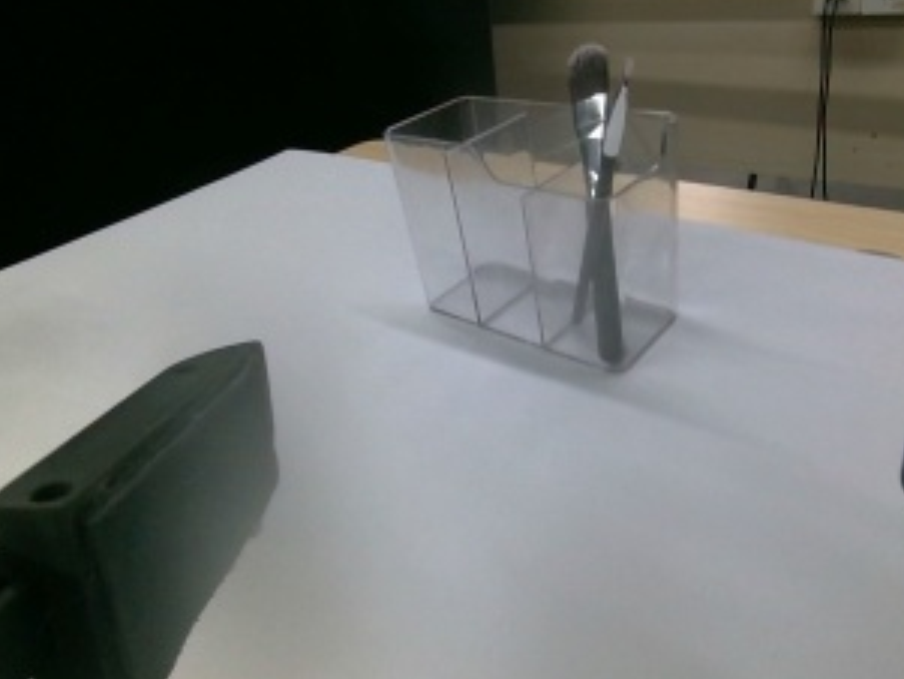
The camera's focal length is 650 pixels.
The estimated width of the holder is 0.13 m.
In camera coordinates, the holder has a depth of 0.28 m.
